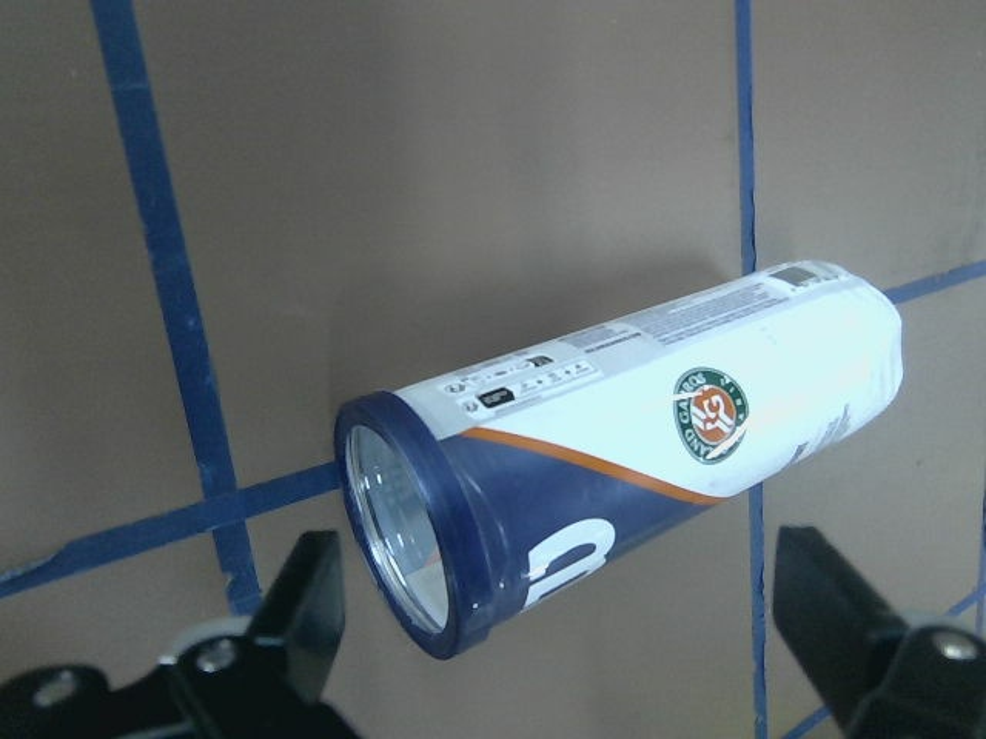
Input: What's the minimum gripper opening that fits around the can seen at column 501, row 476?
1: 25mm 2: 41mm 3: 15mm 4: 67mm
Output: 4
